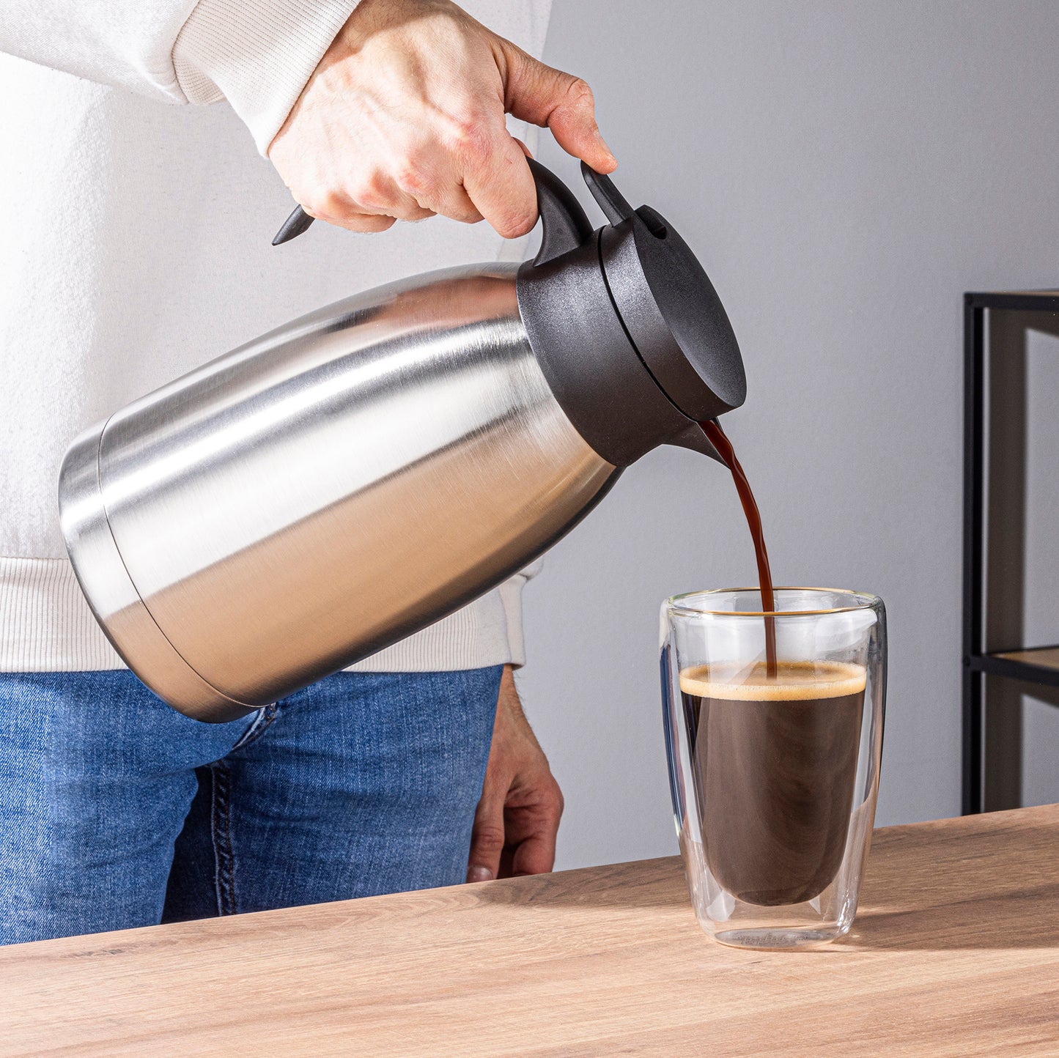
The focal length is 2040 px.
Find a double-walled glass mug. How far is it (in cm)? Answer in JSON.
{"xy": [773, 756], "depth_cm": 75.3}
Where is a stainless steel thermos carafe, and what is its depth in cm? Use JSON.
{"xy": [388, 453], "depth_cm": 75.4}
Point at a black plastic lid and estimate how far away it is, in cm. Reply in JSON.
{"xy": [668, 307], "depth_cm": 70.1}
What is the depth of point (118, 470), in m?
0.802
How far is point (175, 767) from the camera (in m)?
0.987
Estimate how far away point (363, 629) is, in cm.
78.0
